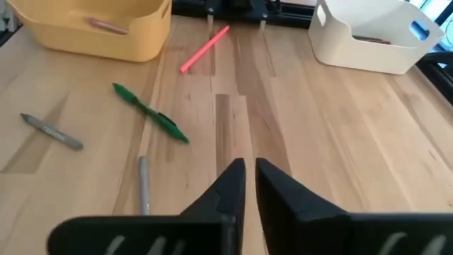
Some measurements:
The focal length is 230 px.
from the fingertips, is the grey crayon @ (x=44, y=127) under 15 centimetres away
Nope
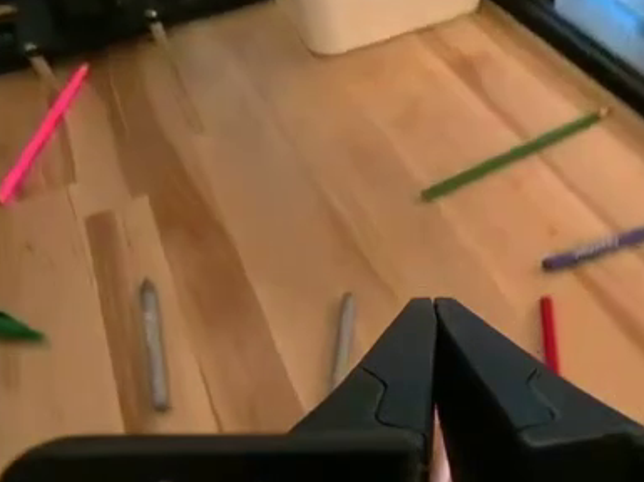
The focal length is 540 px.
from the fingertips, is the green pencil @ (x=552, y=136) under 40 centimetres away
Yep
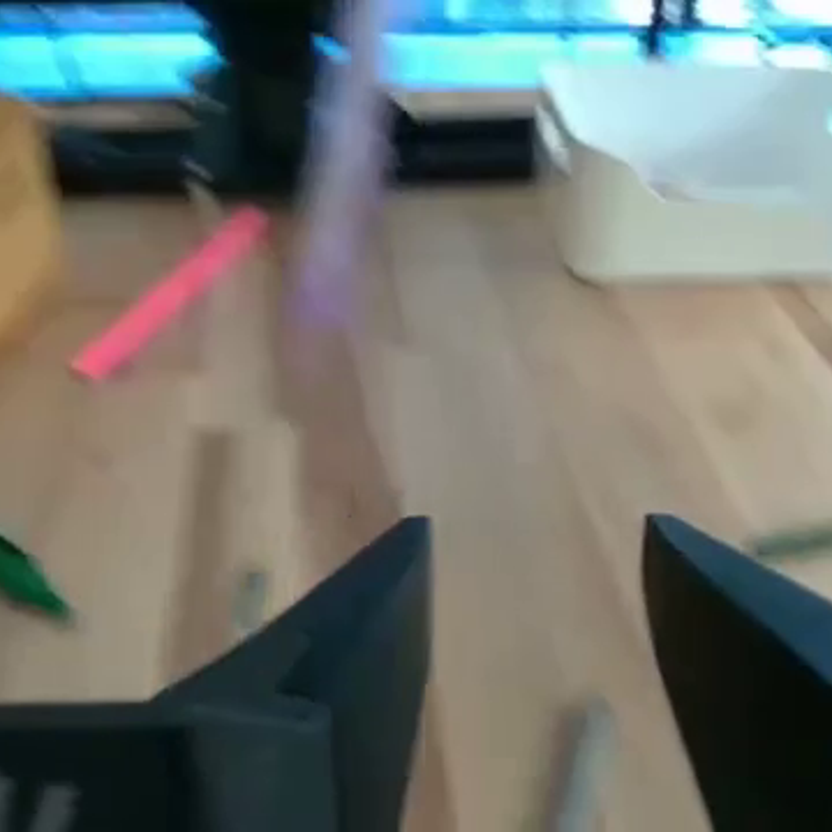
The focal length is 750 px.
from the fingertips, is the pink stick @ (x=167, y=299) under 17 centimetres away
Nope
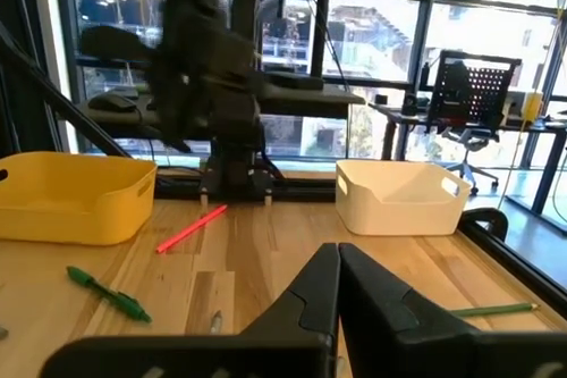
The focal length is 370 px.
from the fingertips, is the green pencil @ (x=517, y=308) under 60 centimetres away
Yep
